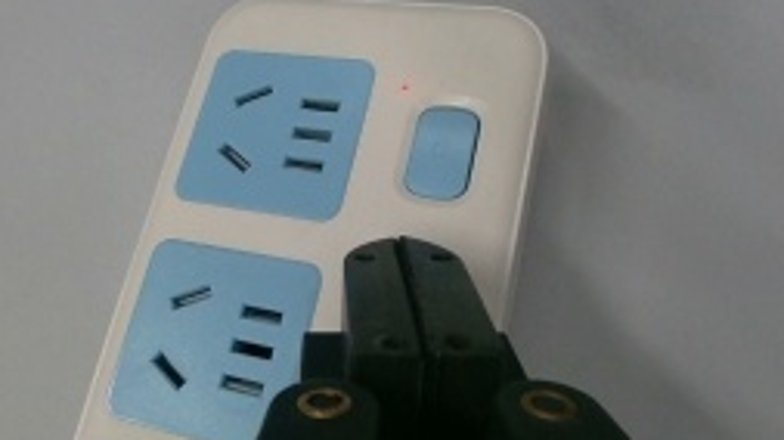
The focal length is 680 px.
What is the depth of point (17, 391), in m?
0.160
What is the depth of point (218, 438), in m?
0.113
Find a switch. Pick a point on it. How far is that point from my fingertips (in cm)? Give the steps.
Where the fingertips would meet: pixel (380, 283), depth ≈ 11.2 cm
Switch: pixel (441, 153), depth ≈ 12.0 cm
Ahead = object depth - fingertip depth = 12.0 - 11.2 = 0.8 cm
Right of the fingertips ≈ 1.2 cm
Down from the fingertips ≈ -2.3 cm
Total distance = sqrt(ahead^2 + right^2 + down^2) = sqrt(0.8^2 + 1.2^2 + (-2.3)^2) = 2.7 cm
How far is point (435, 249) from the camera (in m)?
0.112
